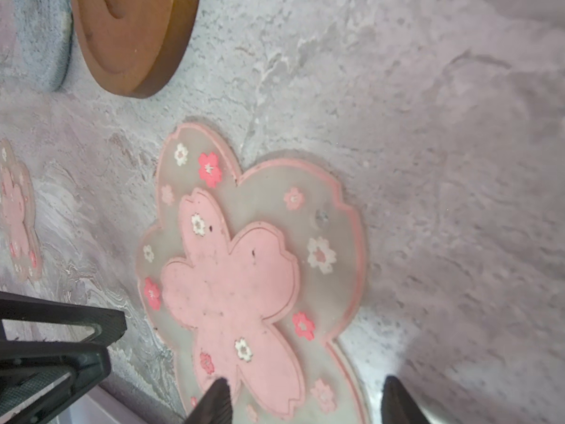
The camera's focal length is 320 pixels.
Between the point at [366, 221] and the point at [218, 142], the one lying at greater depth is the point at [218, 142].
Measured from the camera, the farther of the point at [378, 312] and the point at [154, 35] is the point at [154, 35].
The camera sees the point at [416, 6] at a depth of 3 inches.
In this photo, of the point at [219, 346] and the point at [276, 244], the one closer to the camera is the point at [276, 244].
